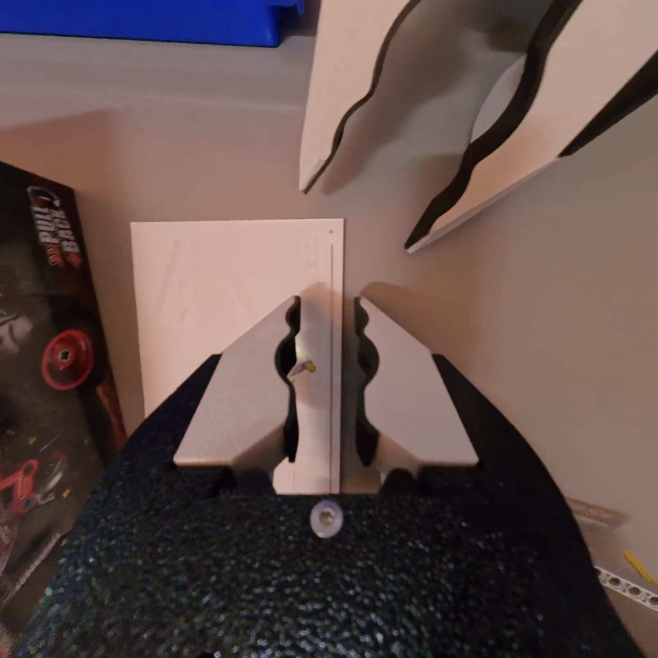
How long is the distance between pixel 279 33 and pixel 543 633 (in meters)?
0.232

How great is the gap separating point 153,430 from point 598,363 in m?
0.216

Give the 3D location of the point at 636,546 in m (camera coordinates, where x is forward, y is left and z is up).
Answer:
(0.168, -0.187, -0.132)

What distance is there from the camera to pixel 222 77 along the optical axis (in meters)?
0.152

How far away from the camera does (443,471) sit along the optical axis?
6.2 centimetres

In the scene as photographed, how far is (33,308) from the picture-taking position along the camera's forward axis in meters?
0.138

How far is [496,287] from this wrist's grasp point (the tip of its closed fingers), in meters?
0.095

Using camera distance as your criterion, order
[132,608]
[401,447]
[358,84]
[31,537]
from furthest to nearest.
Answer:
1. [31,537]
2. [358,84]
3. [401,447]
4. [132,608]

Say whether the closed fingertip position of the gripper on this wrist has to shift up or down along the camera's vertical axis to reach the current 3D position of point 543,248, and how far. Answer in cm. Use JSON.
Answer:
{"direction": "up", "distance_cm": 3.0}

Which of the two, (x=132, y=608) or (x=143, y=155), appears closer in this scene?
(x=132, y=608)

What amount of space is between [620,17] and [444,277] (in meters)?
0.101

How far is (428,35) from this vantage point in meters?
0.142

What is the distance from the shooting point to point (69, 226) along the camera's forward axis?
161mm

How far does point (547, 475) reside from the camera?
0.061 meters

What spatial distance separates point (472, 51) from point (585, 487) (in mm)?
252

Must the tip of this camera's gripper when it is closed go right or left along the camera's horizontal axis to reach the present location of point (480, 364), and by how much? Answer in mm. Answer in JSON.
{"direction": "right", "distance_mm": 89}

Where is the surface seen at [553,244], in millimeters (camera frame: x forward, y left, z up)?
(150, -122, 46)

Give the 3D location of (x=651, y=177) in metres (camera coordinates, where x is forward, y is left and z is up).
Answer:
(0.142, -0.166, 0.078)

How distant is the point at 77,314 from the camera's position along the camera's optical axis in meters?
0.161

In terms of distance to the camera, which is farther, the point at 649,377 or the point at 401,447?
the point at 649,377

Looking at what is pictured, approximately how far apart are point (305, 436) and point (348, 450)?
0.094 feet

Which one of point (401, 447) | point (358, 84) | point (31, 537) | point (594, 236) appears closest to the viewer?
point (401, 447)

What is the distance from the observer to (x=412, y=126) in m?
0.148

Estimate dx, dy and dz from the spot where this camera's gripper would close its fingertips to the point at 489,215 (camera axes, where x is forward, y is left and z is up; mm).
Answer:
(-2, -88, 48)

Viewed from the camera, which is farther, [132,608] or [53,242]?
[53,242]

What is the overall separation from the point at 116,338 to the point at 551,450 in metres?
0.278

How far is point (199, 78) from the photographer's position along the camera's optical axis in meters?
0.153
